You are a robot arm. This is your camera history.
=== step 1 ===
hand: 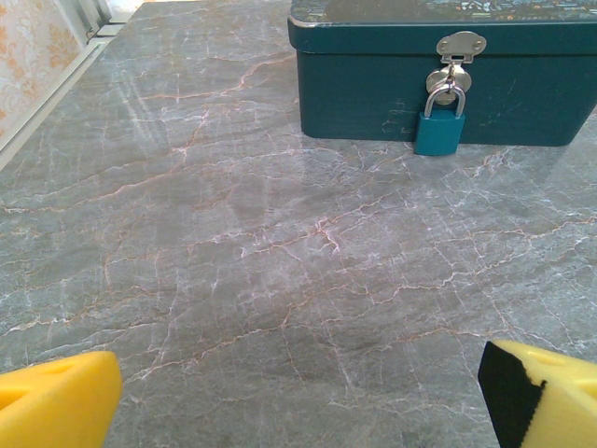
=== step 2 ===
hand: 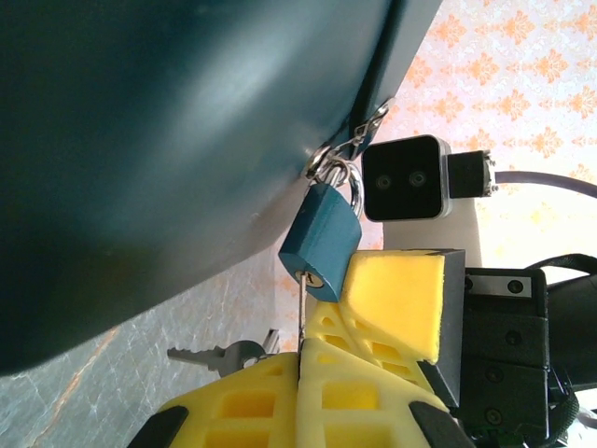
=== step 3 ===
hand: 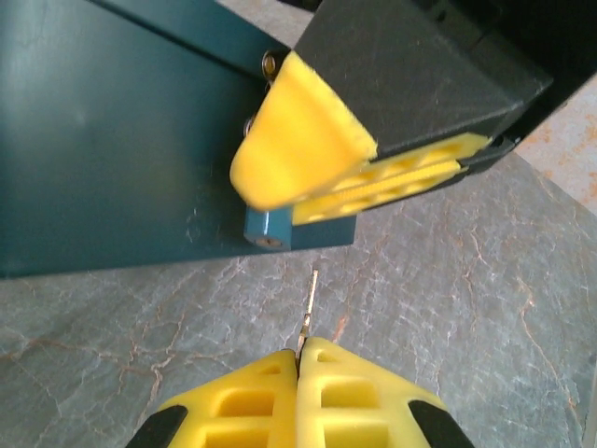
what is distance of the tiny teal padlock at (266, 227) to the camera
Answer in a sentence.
From the lens, the tiny teal padlock at (266, 227) is about 0.100 meters away.
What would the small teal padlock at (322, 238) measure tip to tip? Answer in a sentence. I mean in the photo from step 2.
Based on the photo, the length of the small teal padlock at (322, 238) is estimated at 0.037 meters.
